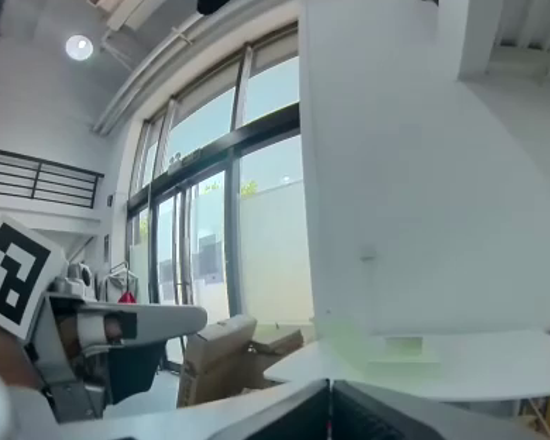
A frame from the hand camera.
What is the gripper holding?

Nothing that can be seen

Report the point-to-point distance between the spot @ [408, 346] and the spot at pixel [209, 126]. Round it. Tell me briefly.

Close to 320 cm.

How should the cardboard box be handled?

Grip it gently to avoid crushing it

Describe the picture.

A tilted wide-angle view of a bright, white-walled room with tall dark-framed windows, cardboard boxes, a white table, and part of a robot with a black and white marker on the left.

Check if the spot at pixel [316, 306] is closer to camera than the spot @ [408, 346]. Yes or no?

No

